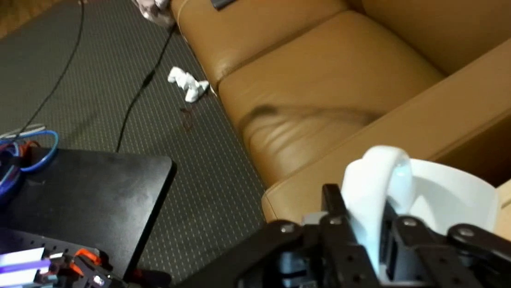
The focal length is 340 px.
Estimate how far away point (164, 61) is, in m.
2.00
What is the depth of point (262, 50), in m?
1.07
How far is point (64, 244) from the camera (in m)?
0.49
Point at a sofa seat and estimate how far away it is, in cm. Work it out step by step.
Position in the image: (310, 93)
Opposite edges: (241, 135), (401, 40)
Apparent size = √((401 − 241)² + (135 − 40)²) = 186 px
Real size ≈ 51.0 cm
Distance = focal length × real size / apparent size = 340 × 51.0 / 186 = 93.2 cm
